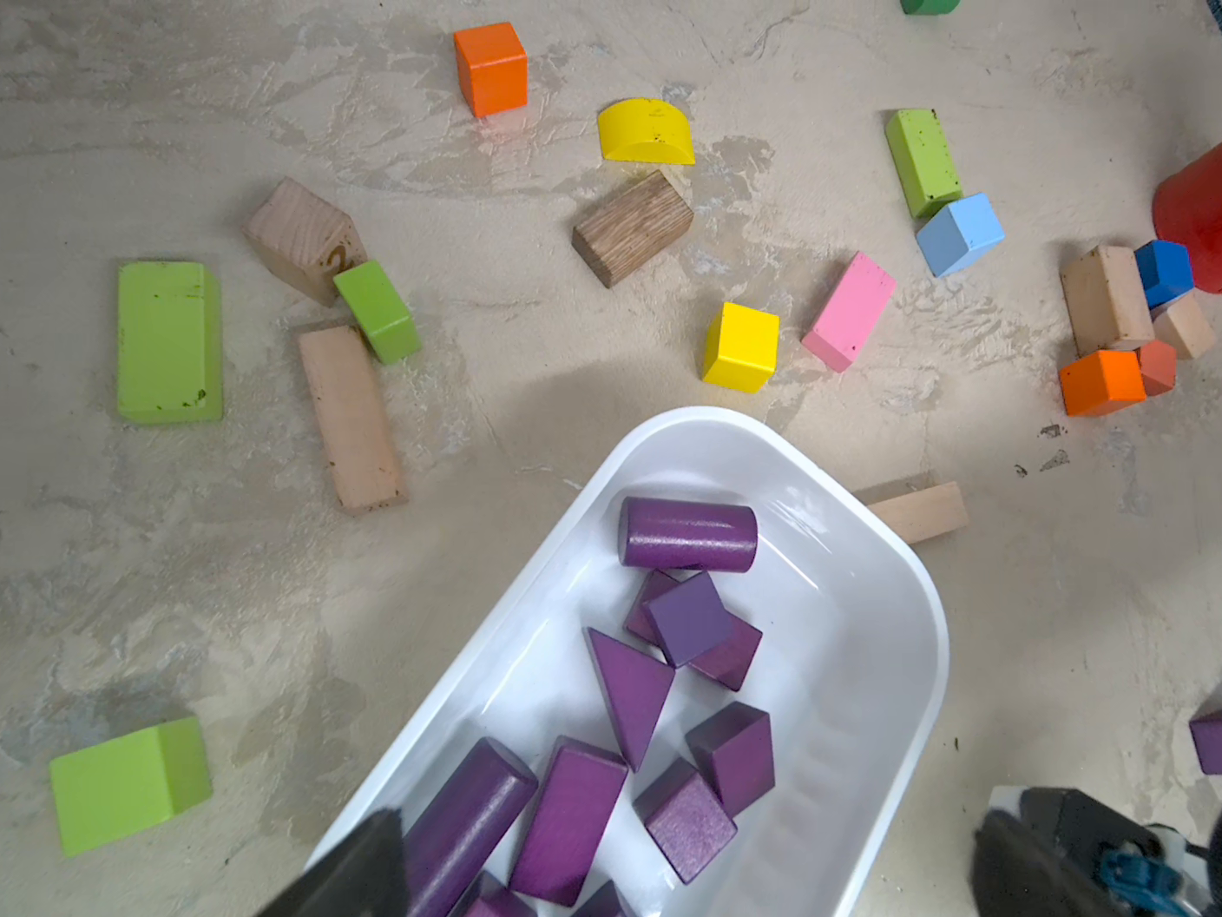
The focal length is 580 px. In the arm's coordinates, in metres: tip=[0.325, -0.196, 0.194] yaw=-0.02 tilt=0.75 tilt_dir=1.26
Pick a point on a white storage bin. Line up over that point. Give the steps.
White storage bin: at (927, 631)
Spot straight below the gripper: (594, 724)
Offset right in the picture ~ 0.130 m
Offset up in the picture ~ 0.037 m
Picture right, in the arm's axes = (cos(yaw), sin(yaw)) = (cos(-0.02), sin(-0.02)) = (1.000, -0.020)
Picture up, in the arm's axes = (-sin(yaw), cos(yaw)) = (0.020, 1.000)
Move = offset right * picture right + offset up * picture up = 0.130 * (1.000, -0.020) + 0.037 * (0.020, 1.000) = (0.131, 0.034) m
Target = tip + move = (0.325, -0.196) + (0.131, 0.034) = (0.456, -0.162) m
Distance to move = sqrt(0.131**2 + 0.034**2) = 0.135 m
Lined up already (within 0.02 m)? 0.135 >= 0.02, so no
